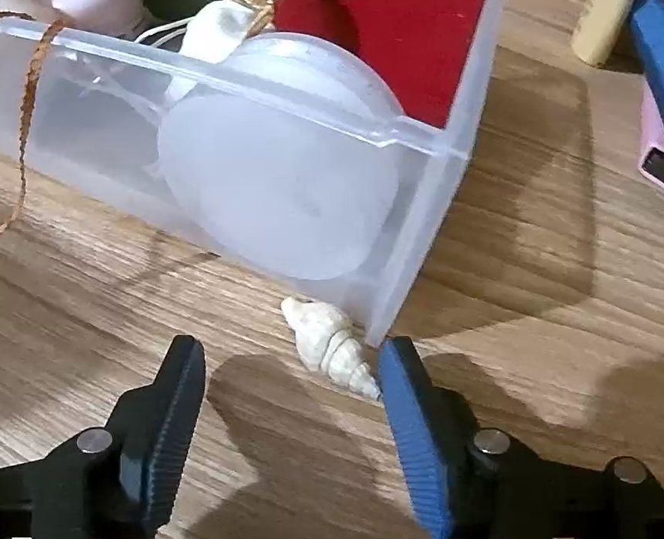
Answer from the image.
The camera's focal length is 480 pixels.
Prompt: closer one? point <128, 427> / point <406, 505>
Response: Point <128, 427>

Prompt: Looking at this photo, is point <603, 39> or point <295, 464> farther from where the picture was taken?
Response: Point <603, 39>

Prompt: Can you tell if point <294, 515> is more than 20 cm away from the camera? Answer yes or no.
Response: No

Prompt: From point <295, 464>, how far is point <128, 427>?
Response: Approx. 5.4 cm

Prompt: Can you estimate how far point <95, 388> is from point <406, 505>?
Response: Approx. 9.2 cm

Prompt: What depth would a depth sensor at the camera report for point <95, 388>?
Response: Approx. 12.3 cm

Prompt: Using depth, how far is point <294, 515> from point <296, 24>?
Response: Approx. 14.4 cm

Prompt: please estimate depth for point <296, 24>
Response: Approx. 13.9 cm

